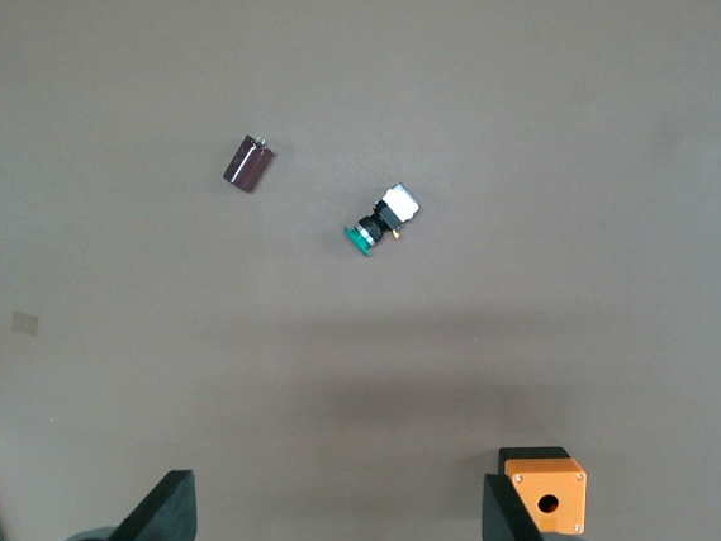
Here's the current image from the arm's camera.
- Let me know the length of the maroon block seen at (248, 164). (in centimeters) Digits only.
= 5.3
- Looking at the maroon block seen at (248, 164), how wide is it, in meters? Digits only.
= 0.034
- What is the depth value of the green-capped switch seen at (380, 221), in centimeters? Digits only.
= 50.9
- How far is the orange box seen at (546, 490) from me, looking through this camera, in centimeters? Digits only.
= 51.2
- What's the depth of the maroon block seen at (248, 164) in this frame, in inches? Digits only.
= 19.8
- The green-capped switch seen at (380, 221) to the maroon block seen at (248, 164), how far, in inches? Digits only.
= 5.8
